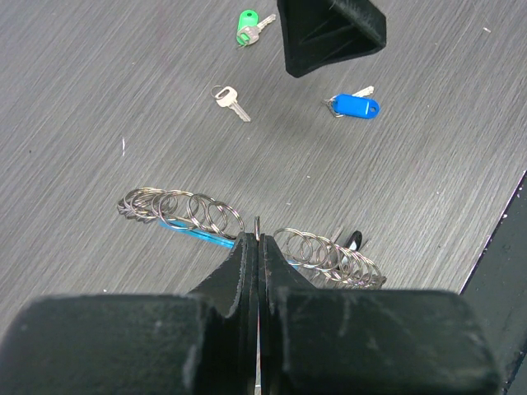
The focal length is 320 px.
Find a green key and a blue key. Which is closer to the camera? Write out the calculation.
Green key: at (248, 16), depth ~ 38.5 cm
Blue key: at (347, 104), depth ~ 33.8 cm
Depths: 33.8 < 38.5
Closer: blue key
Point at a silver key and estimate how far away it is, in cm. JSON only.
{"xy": [226, 98], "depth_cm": 36.5}
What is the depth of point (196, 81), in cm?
37.7
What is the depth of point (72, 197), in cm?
36.2
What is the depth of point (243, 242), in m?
0.12
